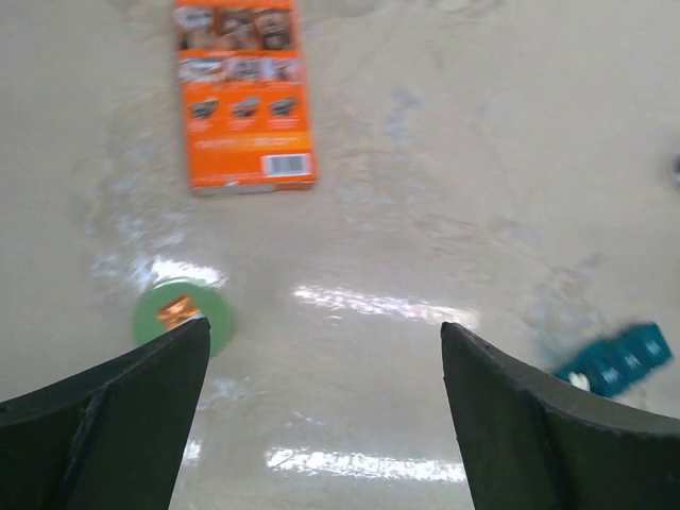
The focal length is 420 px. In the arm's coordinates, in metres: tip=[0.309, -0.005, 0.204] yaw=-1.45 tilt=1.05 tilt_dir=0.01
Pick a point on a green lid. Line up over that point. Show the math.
Green lid: pixel (194, 294)
Going straight down, the gripper lands at: (286, 335)
Offset right in the image ≈ -0.072 m
Offset up in the image ≈ 0.031 m
Image right, in the arm's axes = (cos(yaw), sin(yaw)) = (cos(-1.45), sin(-1.45)) = (0.121, -0.993)
Image up, in the arm's axes = (-sin(yaw), cos(yaw)) = (0.993, 0.121)
Move = offset right · image right + offset up · image up = -0.072 · (0.121, -0.993) + 0.031 · (0.993, 0.121) = (0.022, 0.075) m
Target = tip + move = (0.309, -0.005) + (0.022, 0.075) = (0.331, 0.070) m
Length of the move = √(0.022² + 0.075²) = 0.078 m
Lined up before the move (within 0.02 m)? 0.078 ≥ 0.02, so no
